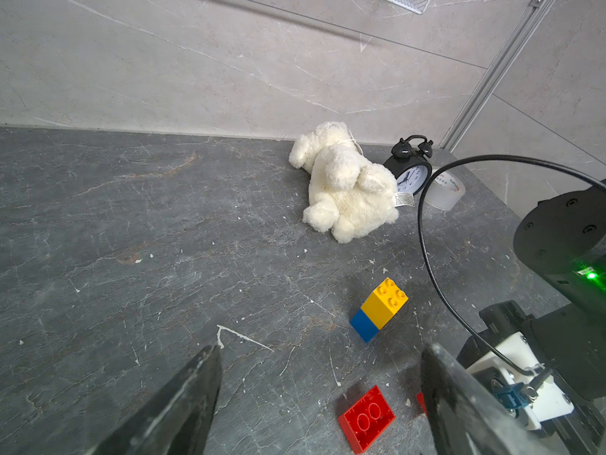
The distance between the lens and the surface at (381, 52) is 55.3 centimeters.
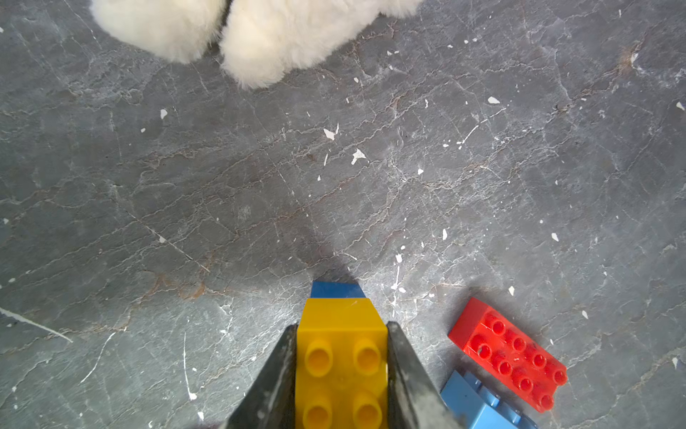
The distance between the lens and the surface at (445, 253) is 17.1 centimeters.
